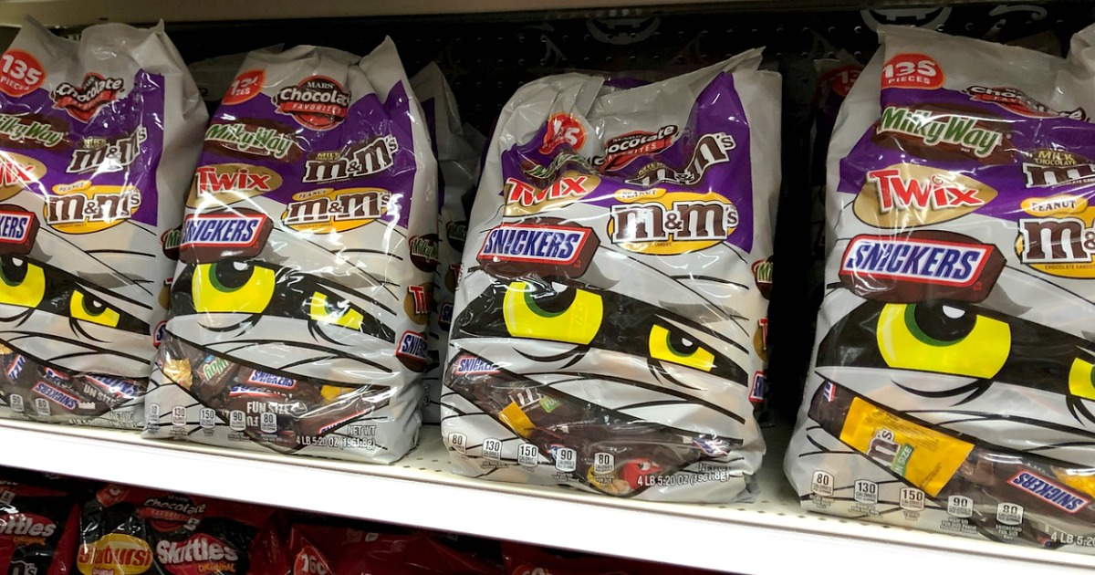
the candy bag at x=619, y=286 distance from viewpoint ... 68.3 cm
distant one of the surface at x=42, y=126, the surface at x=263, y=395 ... The surface at x=42, y=126
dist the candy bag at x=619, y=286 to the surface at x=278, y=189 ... 35.6 cm
